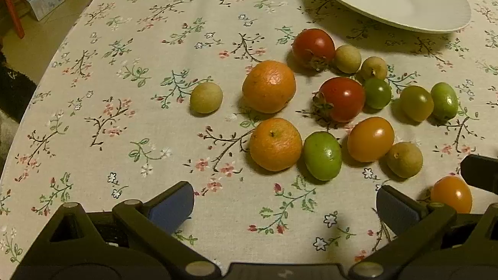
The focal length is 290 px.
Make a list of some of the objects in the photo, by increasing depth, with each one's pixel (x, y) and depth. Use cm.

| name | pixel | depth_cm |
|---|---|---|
| orange cherry tomato | [451, 191] | 17.0 |
| green cherry tomato | [322, 153] | 19.1 |
| orange cherry tomato | [372, 138] | 19.7 |
| red tomato | [339, 99] | 21.5 |
| green cherry tomato | [445, 99] | 21.9 |
| green cherry tomato | [416, 102] | 22.0 |
| green cherry tomato | [378, 92] | 22.8 |
| red tomato | [314, 49] | 24.1 |

